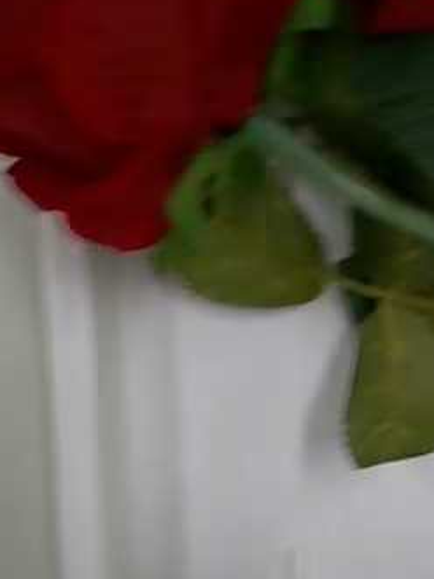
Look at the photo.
Q: Any idea how far the surface at <424, 53> is from the surface at <238, 369>? (in centimeters) Roughly is fine. Return JSON.
A: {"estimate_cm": 10}
Q: Range to the surface at <408, 527>? (in centimeters) Roughly is fine. Return JSON.
A: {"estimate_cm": 21}
Q: Quick one: the surface at <37, 254> nearer the lens than the surface at <424, 53>? Return JSON.
A: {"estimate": false}
Q: The surface at <37, 254> and the surface at <74, 203>: distance? (in centimeters) Roughly is fine. Return JSON.
A: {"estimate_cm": 9}
Q: So how far away from us is the surface at <301, 380> in this picture? (in centimeters) Roughly is fine. Return JSON.
A: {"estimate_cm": 22}
Q: Straight-line distance, the surface at <329, 537> to the surface at <301, 380>? (in centimeters) Roughly is fine. Return JSON.
A: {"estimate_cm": 5}
Q: distance from camera to the surface at <238, 369>? (in centimeters) Roughly is fine. Return JSON.
A: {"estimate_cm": 22}
Q: the surface at <329, 537> vs the surface at <74, 203>, which is further away
Return JSON.
A: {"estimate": "surface at <329, 537>"}
